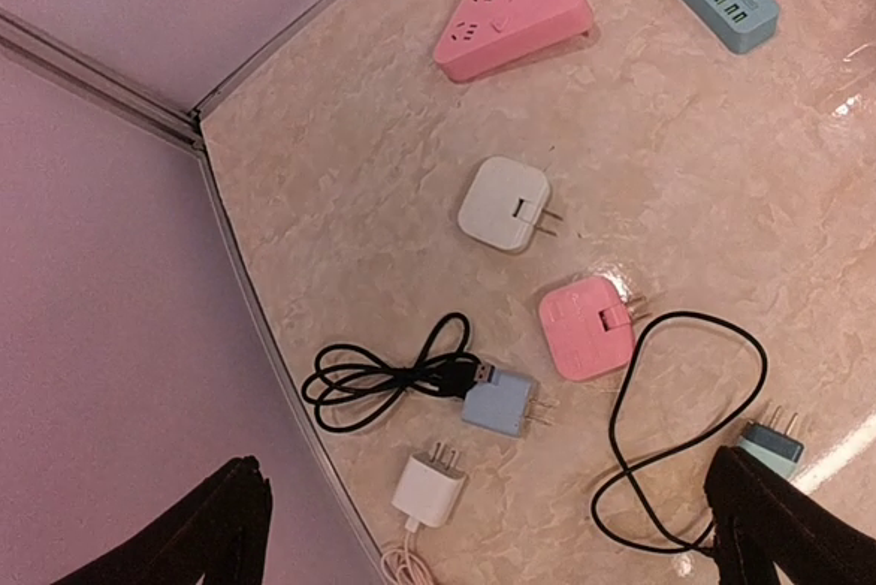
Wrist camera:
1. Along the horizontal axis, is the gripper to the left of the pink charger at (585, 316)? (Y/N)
Y.
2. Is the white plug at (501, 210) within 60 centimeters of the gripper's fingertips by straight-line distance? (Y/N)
Y.
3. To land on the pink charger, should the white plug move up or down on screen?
Down.
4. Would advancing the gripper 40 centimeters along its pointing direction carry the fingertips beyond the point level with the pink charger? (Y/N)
Y.
